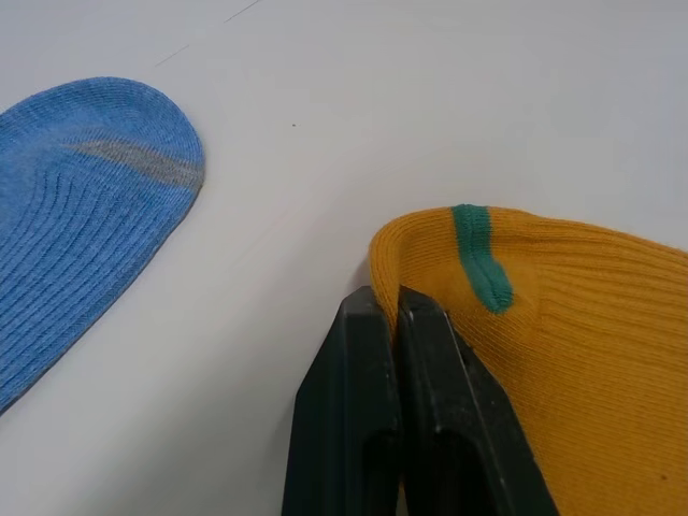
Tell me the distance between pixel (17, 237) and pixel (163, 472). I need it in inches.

Straight line: 3.0in.

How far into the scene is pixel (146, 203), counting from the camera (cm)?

Roughly 12.6cm from the viewpoint.

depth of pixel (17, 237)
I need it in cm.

It's roughly 11.7cm from the lens.

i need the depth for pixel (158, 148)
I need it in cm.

Close to 13.7cm.

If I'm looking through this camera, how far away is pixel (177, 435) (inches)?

Around 3.7in.

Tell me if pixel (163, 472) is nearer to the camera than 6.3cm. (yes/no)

no

